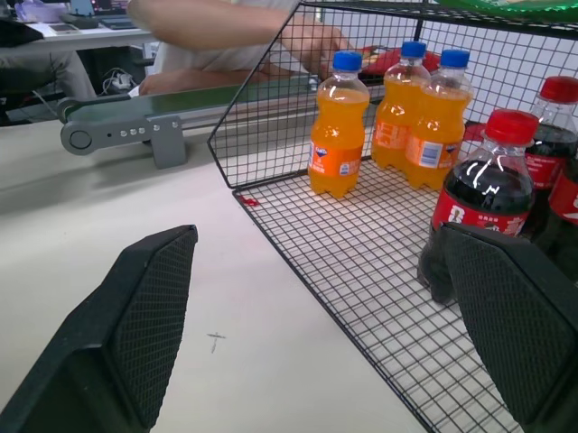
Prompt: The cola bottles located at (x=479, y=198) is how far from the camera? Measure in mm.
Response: approx. 274 millimeters

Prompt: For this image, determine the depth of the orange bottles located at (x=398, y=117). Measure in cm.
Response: approx. 46.7 centimeters

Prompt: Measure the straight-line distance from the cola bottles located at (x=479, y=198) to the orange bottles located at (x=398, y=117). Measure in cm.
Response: approx. 22.5 centimeters

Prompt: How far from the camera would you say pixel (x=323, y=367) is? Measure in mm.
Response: approx. 245 millimeters

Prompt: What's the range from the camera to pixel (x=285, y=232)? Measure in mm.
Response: approx. 377 millimeters

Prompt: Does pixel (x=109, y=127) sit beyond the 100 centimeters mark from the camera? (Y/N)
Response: N

